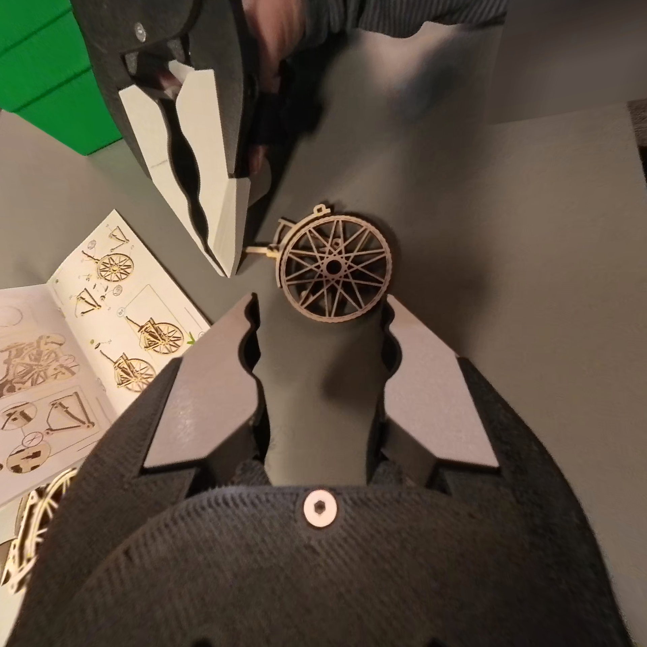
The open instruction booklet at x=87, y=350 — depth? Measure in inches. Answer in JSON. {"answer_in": 8}
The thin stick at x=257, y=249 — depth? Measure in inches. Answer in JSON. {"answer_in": 7}
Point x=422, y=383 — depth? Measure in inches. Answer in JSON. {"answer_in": 3}
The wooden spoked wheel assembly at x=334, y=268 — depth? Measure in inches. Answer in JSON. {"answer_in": 6}
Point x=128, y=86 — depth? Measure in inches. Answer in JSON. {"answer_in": 5}
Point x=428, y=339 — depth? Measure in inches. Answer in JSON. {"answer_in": 4}
